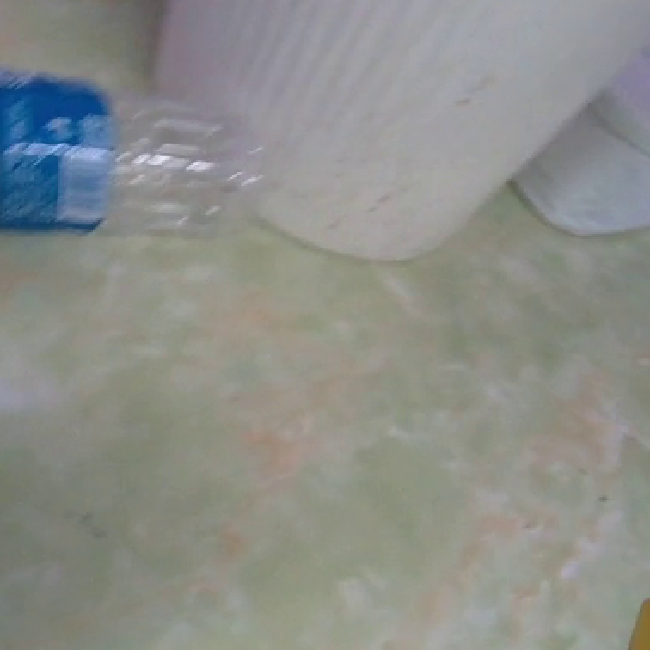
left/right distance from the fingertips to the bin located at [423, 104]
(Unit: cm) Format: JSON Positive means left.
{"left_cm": -5.5}
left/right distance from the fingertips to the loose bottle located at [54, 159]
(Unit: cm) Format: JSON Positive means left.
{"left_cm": 9.4}
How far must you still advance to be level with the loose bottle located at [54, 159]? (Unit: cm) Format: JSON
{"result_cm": 19.7}
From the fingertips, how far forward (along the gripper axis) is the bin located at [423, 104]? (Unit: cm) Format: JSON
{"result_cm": 25.2}
